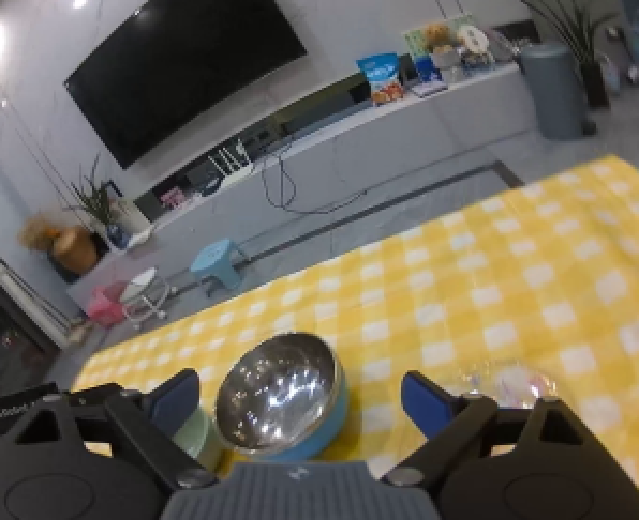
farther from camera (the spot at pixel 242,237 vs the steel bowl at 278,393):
the spot at pixel 242,237
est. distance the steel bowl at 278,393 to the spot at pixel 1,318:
301 centimeters
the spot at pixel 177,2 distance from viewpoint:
125 centimeters
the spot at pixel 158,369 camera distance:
54 centimeters
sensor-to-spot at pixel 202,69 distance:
146 centimeters
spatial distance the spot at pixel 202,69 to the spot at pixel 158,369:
146 centimeters
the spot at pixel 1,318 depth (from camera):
198 centimeters
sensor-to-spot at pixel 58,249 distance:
194 centimeters
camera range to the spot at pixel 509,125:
138 centimeters
